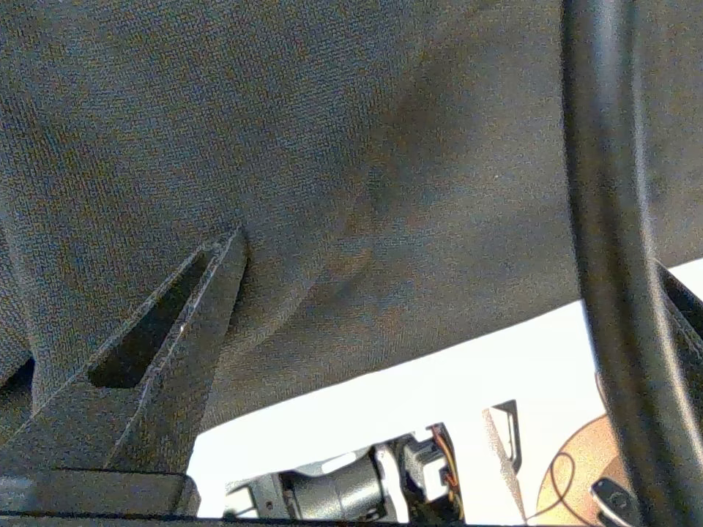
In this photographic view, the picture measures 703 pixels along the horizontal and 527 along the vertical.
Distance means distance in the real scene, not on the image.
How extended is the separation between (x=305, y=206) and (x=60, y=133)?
57 mm

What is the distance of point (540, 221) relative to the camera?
0.557 ft

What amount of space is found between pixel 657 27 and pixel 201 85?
16.0 cm

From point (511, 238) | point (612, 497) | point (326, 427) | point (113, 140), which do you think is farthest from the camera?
point (612, 497)

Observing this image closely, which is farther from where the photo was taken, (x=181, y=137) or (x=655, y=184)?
(x=655, y=184)

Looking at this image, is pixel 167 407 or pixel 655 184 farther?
pixel 655 184

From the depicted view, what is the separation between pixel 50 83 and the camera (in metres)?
0.112

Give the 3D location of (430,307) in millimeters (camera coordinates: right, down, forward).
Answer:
(27, 15, 165)

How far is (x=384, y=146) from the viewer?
0.136 meters

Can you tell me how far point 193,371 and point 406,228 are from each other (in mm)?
76

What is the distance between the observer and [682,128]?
18.3 centimetres

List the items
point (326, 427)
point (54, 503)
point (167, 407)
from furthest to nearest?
point (326, 427) > point (167, 407) > point (54, 503)

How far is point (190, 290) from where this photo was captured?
10.4cm

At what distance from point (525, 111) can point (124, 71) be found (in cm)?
11.1

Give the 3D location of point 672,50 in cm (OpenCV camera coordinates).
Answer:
(12.0, -8.0, 17.5)

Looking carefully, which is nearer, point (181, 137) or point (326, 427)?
point (181, 137)

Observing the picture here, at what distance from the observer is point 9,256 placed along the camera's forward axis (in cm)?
11.9

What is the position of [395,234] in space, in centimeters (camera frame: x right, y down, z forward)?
(1.4, -0.9, 14.8)

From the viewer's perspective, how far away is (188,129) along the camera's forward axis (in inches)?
4.77

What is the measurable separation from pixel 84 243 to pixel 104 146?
0.076ft

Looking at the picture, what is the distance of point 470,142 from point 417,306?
0.056m

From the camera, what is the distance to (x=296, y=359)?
0.157m

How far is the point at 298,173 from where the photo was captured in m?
0.126
